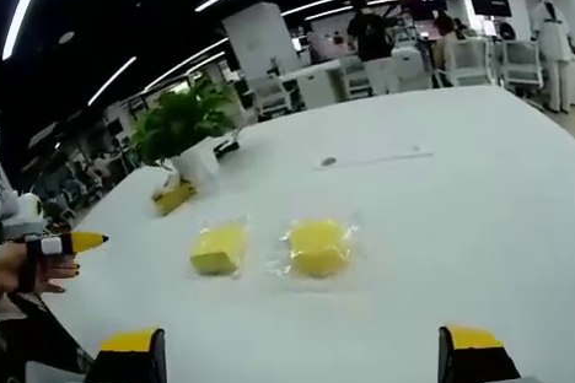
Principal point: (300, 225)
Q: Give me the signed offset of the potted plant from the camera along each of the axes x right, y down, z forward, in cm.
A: (-37.9, -25.7, 66.5)
